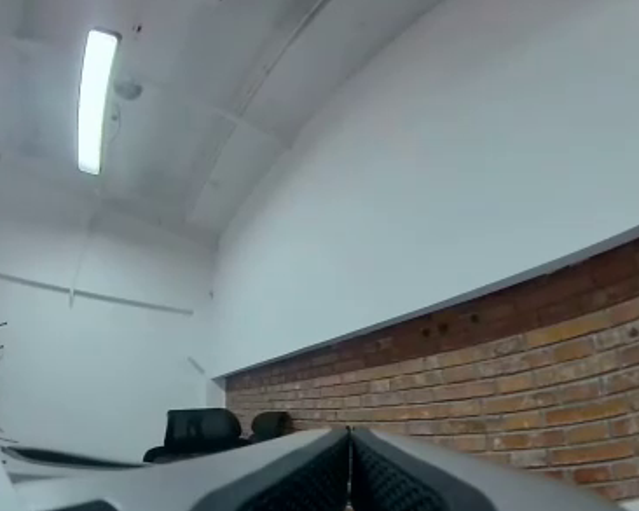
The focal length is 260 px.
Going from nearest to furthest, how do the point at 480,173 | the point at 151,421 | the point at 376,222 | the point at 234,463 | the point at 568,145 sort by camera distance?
the point at 234,463 → the point at 568,145 → the point at 480,173 → the point at 376,222 → the point at 151,421

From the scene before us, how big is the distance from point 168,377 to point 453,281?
2.826 metres

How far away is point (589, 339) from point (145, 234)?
3.807 m

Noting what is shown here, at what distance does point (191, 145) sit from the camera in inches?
94.18

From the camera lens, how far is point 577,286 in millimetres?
546

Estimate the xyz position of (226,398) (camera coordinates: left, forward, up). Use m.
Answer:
(1.001, 2.431, -1.441)

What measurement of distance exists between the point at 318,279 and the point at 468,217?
0.781 metres

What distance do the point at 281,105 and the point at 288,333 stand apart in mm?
1680

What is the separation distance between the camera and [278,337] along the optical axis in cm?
151.1

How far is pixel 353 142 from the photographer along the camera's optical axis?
56.87 inches

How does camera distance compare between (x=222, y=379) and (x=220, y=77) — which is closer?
(x=220, y=77)

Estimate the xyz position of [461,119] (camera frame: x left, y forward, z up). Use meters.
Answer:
(-0.518, 0.884, 0.534)

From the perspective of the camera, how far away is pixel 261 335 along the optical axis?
1713mm

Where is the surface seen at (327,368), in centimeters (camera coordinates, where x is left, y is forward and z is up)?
(-3.4, 130.3, -59.4)

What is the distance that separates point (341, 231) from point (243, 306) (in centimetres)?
122.0

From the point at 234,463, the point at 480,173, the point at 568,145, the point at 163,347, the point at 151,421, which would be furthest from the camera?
the point at 163,347

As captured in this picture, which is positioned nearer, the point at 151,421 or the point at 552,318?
the point at 552,318

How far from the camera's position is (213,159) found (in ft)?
8.013

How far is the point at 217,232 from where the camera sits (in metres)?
3.394

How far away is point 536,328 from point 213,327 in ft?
9.331

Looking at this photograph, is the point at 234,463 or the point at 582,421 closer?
the point at 234,463

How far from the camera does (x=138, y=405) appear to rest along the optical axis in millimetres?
2088

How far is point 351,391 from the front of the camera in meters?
1.120
